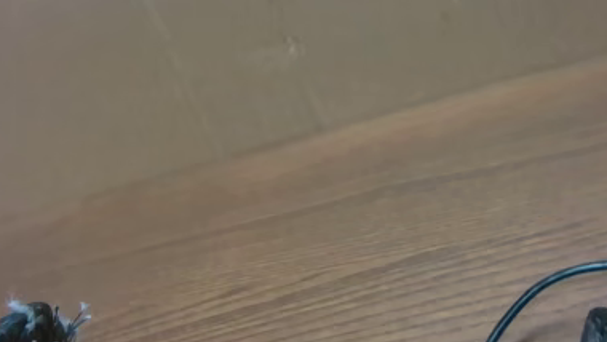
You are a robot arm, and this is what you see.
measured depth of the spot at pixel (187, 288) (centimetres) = 47
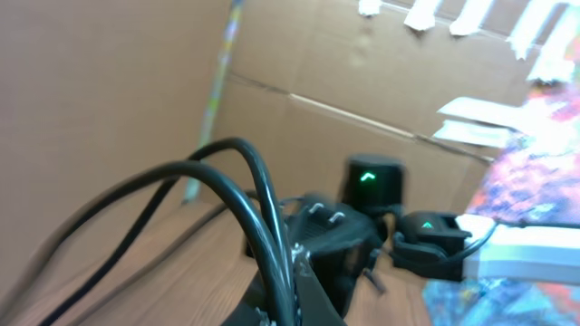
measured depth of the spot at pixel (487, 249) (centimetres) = 30
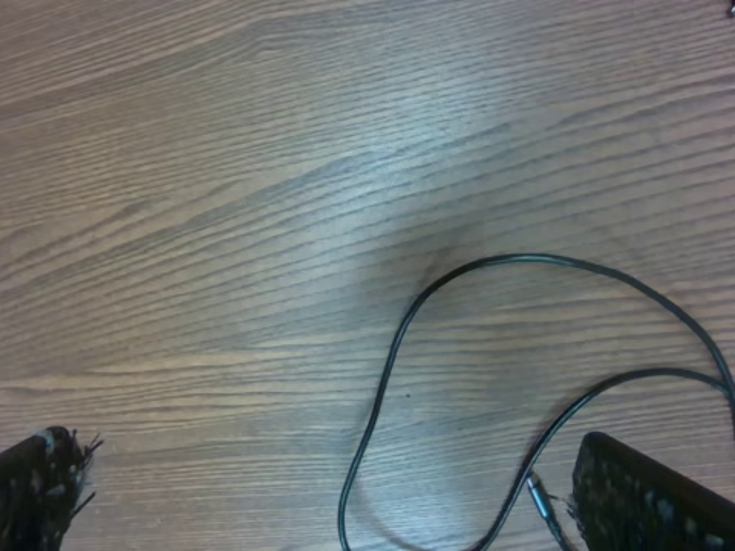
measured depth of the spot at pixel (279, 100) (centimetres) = 34
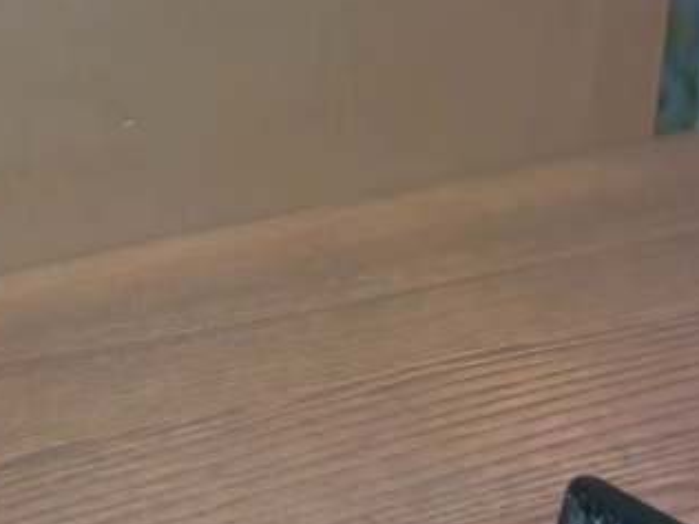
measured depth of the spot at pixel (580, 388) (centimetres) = 40
